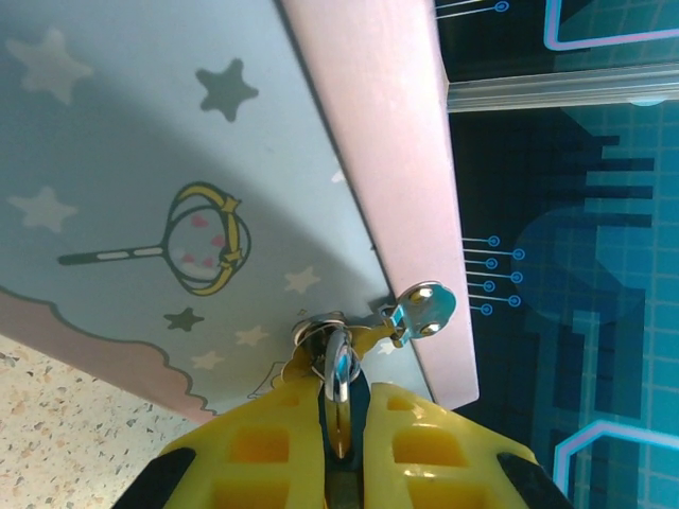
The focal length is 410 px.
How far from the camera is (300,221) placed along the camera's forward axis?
6.3 centimetres

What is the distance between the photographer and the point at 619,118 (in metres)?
0.63

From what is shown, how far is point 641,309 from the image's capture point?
0.56 meters

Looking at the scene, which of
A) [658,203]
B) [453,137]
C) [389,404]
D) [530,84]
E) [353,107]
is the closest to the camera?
[353,107]

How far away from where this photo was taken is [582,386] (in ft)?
1.87

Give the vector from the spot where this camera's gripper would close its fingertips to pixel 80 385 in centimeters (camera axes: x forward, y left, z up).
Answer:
(5.6, 9.6, -1.4)

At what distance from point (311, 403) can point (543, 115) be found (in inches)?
28.75

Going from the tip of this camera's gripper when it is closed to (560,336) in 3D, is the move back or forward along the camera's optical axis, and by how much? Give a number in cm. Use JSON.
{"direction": "forward", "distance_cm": 50.1}

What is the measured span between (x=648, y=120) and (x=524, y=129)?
0.558ft

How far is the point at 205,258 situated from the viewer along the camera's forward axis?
0.06 metres

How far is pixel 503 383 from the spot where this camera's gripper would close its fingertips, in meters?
0.59

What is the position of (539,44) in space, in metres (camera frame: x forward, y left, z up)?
(0.594, -0.291, 0.305)

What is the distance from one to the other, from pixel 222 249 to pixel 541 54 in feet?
2.31

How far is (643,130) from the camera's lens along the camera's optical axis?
609 mm

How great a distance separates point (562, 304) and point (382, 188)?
2.082ft

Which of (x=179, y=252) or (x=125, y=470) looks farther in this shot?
(x=125, y=470)

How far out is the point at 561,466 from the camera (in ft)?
1.83

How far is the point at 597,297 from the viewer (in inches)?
23.12

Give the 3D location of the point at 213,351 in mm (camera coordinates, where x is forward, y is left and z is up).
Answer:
(81, 25, -19)

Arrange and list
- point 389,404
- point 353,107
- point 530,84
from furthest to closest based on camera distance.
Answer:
point 530,84 → point 389,404 → point 353,107

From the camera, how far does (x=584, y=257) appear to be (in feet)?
1.99

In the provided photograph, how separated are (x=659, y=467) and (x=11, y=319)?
695 millimetres

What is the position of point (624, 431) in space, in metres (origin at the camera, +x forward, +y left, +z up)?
(0.540, -0.377, -0.234)

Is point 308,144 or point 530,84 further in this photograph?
point 530,84

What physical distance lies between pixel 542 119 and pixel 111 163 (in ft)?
2.46

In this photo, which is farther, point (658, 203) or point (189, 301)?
point (658, 203)

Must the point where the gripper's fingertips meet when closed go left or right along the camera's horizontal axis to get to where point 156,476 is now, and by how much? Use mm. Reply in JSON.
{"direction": "left", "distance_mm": 27}
